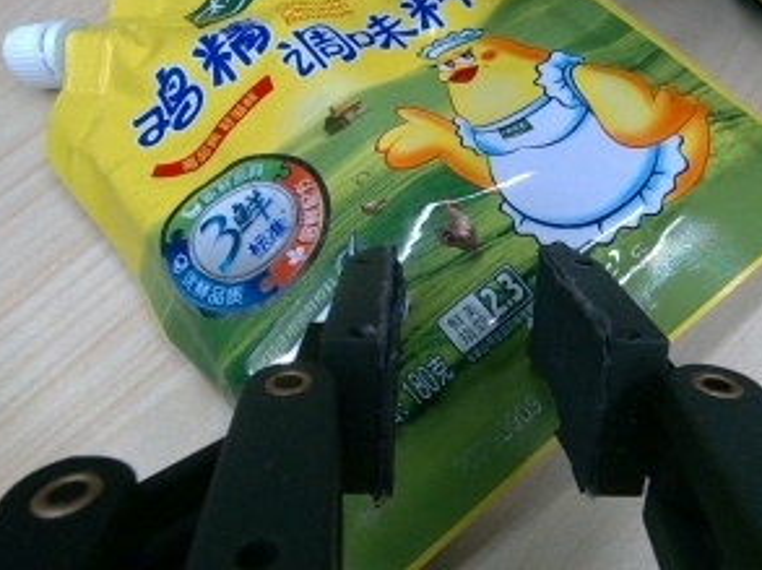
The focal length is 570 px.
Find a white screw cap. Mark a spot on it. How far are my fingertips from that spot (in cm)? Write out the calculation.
Where the fingertips would meet: pixel (466, 295), depth ≈ 11.4 cm
White screw cap: pixel (35, 53), depth ≈ 17.3 cm
Forward = object depth − fingertip depth = 17.3 − 11.4 = 5.9 cm
Right of the fingertips ≈ -12.8 cm
Down from the fingertips ≈ -7.1 cm
Distance = √(forward² + right² + down²) = √(5.9² + (-12.8)² + (-7.1)²) = 15.8 cm
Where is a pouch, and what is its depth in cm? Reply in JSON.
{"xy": [388, 141], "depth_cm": 13.0}
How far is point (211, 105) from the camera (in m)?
0.15
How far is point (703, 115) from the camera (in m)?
0.13
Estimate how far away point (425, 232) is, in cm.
11.7
